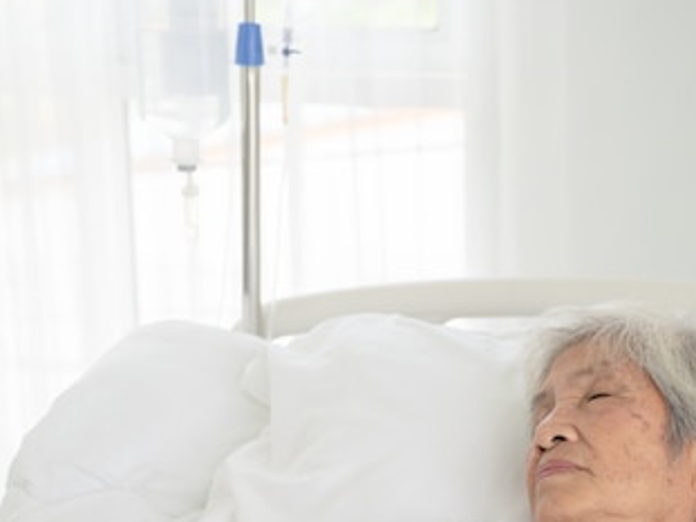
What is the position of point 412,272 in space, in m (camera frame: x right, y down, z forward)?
(0.11, 0.02, 2.84)

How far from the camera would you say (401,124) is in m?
2.80

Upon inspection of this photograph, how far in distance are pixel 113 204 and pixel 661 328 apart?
1.39 meters

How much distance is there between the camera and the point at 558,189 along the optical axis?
9.05 ft

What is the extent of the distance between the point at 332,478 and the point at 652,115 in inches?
41.5

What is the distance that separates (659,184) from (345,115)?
516 millimetres

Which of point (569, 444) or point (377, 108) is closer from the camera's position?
point (569, 444)

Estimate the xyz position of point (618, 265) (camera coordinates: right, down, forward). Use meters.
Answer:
(0.44, 0.01, 2.77)

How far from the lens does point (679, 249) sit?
8.99 ft

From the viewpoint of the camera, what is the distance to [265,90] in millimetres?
2890

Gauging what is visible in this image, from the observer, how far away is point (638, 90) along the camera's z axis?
270 cm

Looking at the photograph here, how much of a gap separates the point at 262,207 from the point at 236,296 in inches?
8.0

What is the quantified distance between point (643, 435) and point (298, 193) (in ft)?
3.87

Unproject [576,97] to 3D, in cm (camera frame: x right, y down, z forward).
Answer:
(36, -26, 273)

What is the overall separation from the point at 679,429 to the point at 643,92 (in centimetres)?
105

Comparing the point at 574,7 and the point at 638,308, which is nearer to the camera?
the point at 638,308

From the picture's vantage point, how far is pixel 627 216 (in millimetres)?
2750

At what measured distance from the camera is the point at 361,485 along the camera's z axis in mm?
1892

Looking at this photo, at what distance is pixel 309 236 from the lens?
2.84 m

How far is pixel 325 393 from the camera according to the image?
2.02 metres

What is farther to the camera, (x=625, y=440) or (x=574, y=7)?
(x=574, y=7)
